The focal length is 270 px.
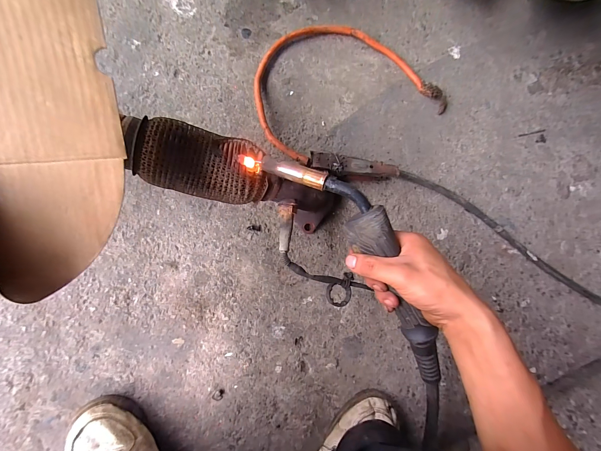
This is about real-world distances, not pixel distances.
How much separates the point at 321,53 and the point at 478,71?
1.022 ft

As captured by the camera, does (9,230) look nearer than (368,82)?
Yes

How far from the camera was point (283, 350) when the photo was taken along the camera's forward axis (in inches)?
17.34

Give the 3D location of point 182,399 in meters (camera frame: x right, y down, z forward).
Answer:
(-0.180, 0.266, 0.416)

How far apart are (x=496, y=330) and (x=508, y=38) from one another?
60.5 cm

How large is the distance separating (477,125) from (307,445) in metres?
0.641

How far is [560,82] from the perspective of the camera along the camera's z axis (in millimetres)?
557

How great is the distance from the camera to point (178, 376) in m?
0.417

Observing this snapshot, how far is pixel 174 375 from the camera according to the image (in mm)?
415

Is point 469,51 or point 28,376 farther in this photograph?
point 469,51

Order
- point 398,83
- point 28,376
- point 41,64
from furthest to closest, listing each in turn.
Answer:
point 398,83 > point 28,376 > point 41,64

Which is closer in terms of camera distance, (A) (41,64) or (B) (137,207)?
(A) (41,64)

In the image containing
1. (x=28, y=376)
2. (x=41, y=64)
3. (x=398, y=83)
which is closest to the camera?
(x=41, y=64)

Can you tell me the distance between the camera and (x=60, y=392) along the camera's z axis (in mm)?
391

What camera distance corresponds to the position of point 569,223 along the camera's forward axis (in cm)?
54.9

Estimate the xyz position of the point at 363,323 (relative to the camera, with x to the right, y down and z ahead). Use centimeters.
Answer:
(10.7, 16.7, 46.4)

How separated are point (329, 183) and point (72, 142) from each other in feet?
0.720

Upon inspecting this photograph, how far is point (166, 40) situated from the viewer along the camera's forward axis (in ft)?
1.427

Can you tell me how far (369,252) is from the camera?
0.294m

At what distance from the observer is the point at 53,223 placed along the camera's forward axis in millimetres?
212

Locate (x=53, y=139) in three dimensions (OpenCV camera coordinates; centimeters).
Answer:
(-18.9, -6.5, 20.8)

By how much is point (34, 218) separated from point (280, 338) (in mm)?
344

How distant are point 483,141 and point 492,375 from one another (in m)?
0.444
